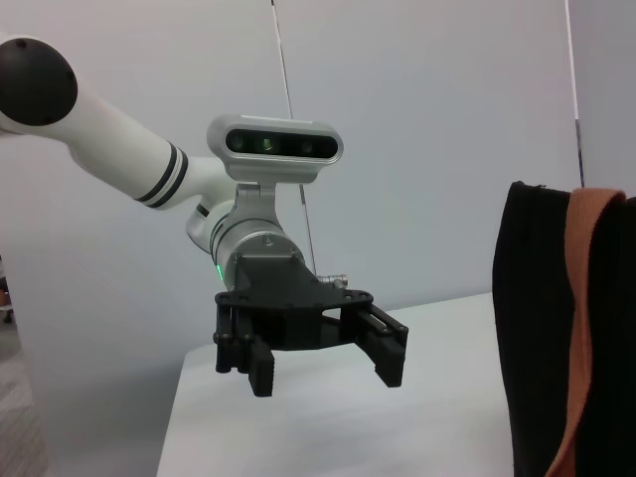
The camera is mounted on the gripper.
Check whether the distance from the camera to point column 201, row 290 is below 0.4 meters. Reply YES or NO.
NO
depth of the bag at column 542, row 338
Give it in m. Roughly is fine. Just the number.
0.30
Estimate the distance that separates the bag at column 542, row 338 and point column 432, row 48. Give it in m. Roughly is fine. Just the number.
0.60
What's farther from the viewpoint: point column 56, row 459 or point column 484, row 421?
point column 56, row 459
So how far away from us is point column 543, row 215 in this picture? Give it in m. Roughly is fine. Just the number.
0.29
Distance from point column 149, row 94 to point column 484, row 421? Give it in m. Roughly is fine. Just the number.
0.55
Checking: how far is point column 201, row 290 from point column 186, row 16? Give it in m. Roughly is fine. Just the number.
0.35
